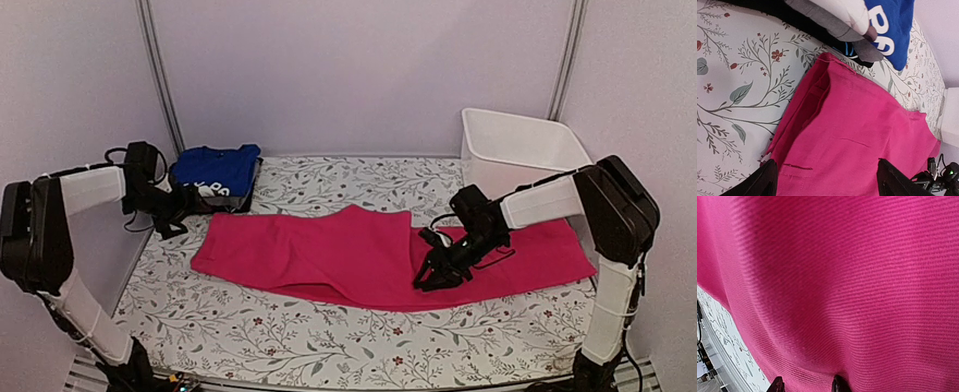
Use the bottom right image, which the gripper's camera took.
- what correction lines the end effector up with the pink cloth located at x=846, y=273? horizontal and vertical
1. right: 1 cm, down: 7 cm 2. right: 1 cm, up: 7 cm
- 2
